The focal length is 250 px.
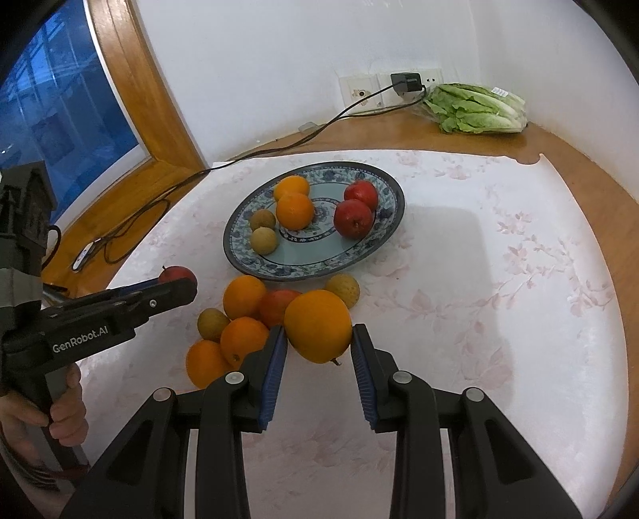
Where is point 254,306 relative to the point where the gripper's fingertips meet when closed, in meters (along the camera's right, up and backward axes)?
(-0.045, 0.011, -0.032)

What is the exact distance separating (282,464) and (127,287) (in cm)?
16.5

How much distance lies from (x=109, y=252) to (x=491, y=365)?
61.9cm

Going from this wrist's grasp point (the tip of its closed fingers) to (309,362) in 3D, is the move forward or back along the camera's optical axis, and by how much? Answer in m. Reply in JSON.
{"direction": "forward", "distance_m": 0.020}

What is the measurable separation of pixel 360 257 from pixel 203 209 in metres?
0.265

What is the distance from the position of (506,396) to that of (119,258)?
0.540 m

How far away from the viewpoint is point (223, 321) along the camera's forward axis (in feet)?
0.541

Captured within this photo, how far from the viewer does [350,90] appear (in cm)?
42.1

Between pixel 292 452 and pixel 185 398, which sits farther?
pixel 292 452

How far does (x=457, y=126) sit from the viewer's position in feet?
1.060

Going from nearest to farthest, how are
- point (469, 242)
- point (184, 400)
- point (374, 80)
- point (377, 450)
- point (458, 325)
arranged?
point (184, 400) → point (377, 450) → point (458, 325) → point (469, 242) → point (374, 80)

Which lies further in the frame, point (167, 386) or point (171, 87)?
point (171, 87)

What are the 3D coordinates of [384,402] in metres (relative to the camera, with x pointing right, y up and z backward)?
(0.021, -0.043, -0.069)

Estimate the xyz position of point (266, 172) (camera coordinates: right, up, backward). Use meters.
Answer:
(-0.081, 0.150, -0.358)

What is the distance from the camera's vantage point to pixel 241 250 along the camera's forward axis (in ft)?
0.729

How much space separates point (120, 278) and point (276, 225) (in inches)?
10.30

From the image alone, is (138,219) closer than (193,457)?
No

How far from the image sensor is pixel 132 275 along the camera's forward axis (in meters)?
0.272

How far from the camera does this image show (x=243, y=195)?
0.323 meters

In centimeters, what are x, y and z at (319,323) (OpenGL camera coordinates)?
(0.0, -2.4, -10.7)

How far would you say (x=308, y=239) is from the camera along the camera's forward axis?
0.713 feet

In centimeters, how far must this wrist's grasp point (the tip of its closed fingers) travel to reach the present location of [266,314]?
4.1

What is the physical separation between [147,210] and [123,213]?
0.111 metres

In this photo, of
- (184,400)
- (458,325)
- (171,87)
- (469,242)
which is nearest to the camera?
(184,400)

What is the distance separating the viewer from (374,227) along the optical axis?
20.4 centimetres

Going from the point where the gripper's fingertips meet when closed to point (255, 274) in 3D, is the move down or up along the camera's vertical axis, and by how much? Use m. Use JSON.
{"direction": "up", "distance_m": 0.032}

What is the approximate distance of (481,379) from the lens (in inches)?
4.37
